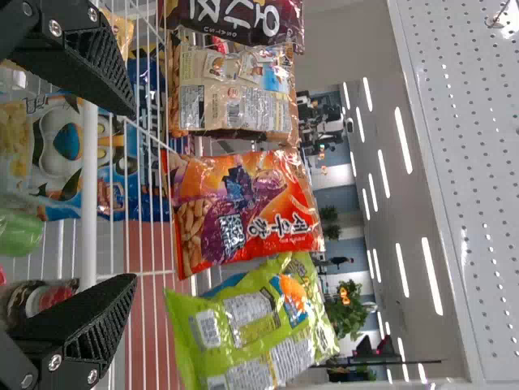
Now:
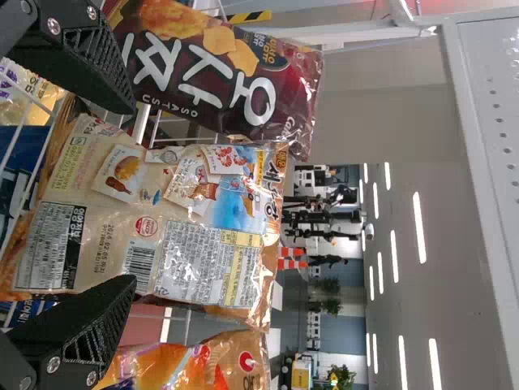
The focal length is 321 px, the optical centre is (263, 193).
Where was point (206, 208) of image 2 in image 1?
[259, 80]
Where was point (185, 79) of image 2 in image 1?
[226, 13]
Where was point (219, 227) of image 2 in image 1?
[267, 89]
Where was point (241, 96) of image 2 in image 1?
[260, 18]
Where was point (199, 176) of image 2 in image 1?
[252, 64]
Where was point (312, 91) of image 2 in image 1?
[299, 10]
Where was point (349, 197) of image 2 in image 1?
[334, 115]
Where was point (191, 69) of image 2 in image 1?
[229, 6]
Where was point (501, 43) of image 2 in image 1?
out of view
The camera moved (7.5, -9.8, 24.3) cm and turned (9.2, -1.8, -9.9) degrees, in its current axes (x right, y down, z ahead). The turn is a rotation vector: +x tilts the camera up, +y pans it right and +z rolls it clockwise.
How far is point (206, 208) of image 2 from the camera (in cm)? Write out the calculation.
Same point in image 1: (259, 80)
Lens distortion: small
Corrected for the turn = (259, 80) rotated by (-9.2, 1.8, 9.9) degrees = (283, 137)
Parallax in x = 283 - 206 = 77 px
Pixels from centre = 283 - 263 = 20 px
Depth = (focal length × move right - pixels from centre × move ahead) / parallax = (321 × 7.5 - 20 × 24.3) / 77 = (2407.5 - 486) / 77 = 1921.5 / 77 = 25.0 cm
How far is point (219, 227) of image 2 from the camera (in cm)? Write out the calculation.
Same point in image 1: (267, 89)
Lens distortion: small
Corrected for the turn = (267, 89) rotated by (-9.2, 1.8, 9.9) degrees = (290, 146)
Parallax in y = 146 - 227 = -81 px
Pixels from centre = 146 - 193 = -47 px
Depth = (focal length × move down - pixels from centre × move ahead) / parallax = (321 × (-9.8) - (-47) × 24.3) / (-81) = (-3145.8 - (-1142.1)) / (-81) = -2003.7 / (-81) = 24.7 cm
